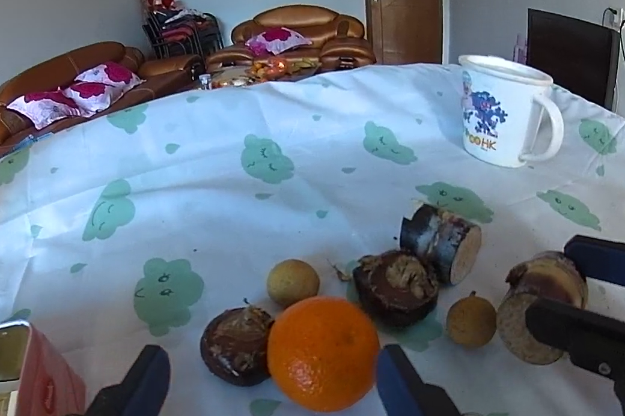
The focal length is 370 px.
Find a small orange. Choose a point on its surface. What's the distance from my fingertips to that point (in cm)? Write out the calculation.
Where the fingertips would meet: at (271, 352), depth ≈ 13.1 cm
Small orange: at (323, 343), depth ≈ 13.2 cm
Forward = object depth - fingertip depth = 13.2 - 13.1 = 0.1 cm
Right of the fingertips ≈ 1.9 cm
Down from the fingertips ≈ -0.3 cm
Distance = √(forward² + right² + down²) = √(0.1² + 1.9² + (-0.3)²) = 1.9 cm
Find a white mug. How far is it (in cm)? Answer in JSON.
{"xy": [503, 96], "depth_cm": 25.4}
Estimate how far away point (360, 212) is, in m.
0.251
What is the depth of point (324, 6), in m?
3.301
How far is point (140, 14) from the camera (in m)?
3.423
